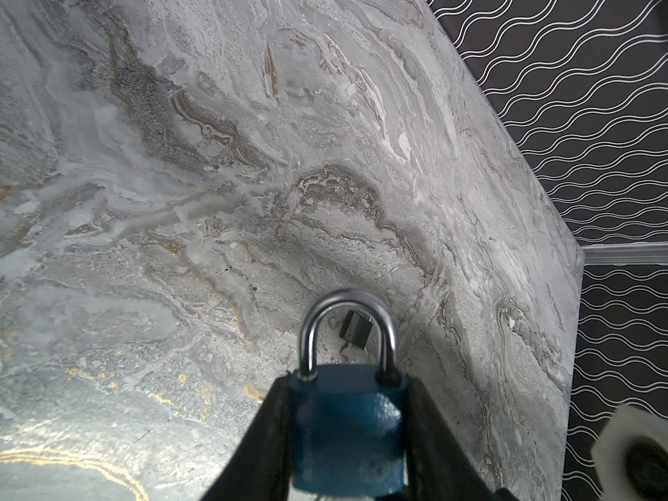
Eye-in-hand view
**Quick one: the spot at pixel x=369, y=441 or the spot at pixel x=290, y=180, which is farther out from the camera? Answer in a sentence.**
That would be the spot at pixel x=290, y=180.

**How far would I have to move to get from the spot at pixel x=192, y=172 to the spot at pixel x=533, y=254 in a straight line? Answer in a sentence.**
It's about 61.2 cm.

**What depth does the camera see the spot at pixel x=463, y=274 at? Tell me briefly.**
Around 41.9 cm.

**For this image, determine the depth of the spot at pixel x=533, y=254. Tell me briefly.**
54.7 cm from the camera.

